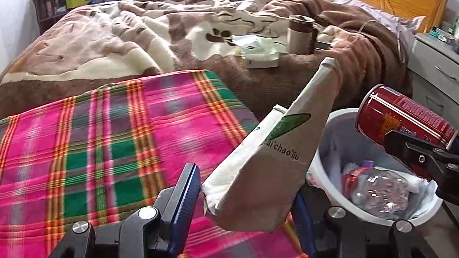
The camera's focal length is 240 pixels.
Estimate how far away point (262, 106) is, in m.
0.609
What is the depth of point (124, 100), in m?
0.374
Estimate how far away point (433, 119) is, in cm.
13.8
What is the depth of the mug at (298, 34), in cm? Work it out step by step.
Physical span: about 9.6 cm
Edges: (287, 33), (316, 36)
Span in pixels = sqrt((316 - 287)^2 + (36 - 33)^2) = 29 px
Depth = focal length * physical span / span in pixels = 240 * 9.6 / 29 = 79.4 cm
